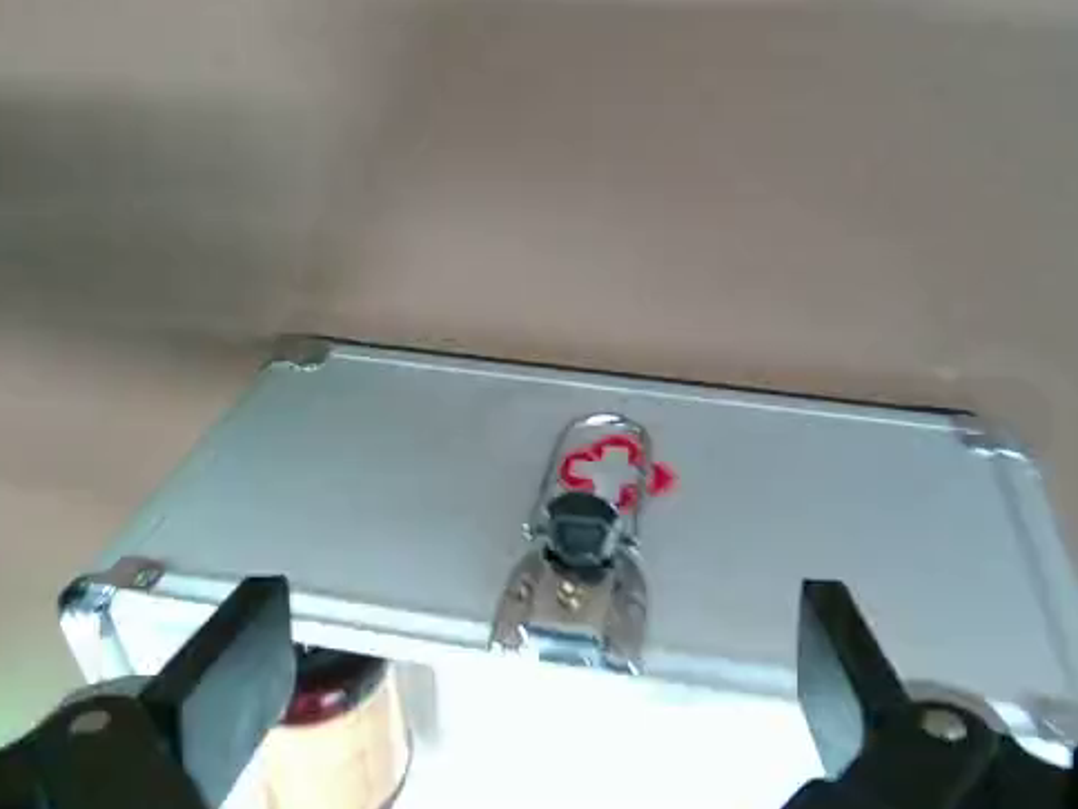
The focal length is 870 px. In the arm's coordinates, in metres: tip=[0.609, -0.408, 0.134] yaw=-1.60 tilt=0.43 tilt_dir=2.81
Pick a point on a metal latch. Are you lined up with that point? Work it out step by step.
Metal latch: at (575, 596)
Where the gripper would land: (634, 258)
Gap right in the picture ≈ -0.001 m
Gap up in the picture ≈ -0.032 m
Picture right, in the arm's axes = (cos(yaw), sin(yaw)) = (cos(-1.60), sin(-1.60)) = (-0.029, -1.000)
Picture up, in the arm's axes = (-sin(yaw), cos(yaw)) = (1.000, -0.029)
Move = gap right · picture right + gap up · picture up = -0.001 · (-0.029, -1.000) + (-0.032) · (1.000, -0.029) = (-0.032, 0.002) m
Target = tip + move = (0.609, -0.408) + (-0.032, 0.002) = (0.577, -0.406) m
Distance to move = √((-0.032)² + 0.002²) = 0.032 m
Lined up (within 0.02 m)? 0.032 ≥ 0.02, so no
